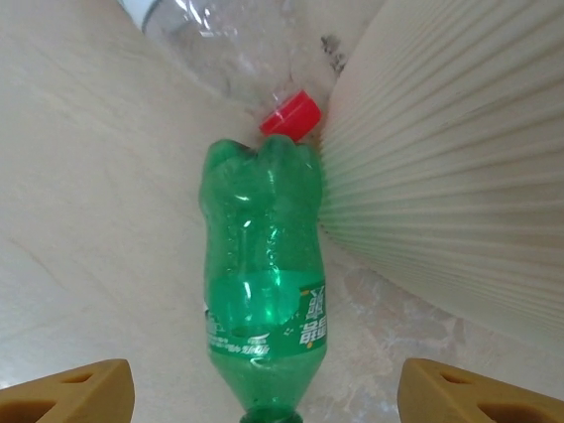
the green bottle at (265,277) forward offset from the jaw tips along the approach axis = 8 centimeters
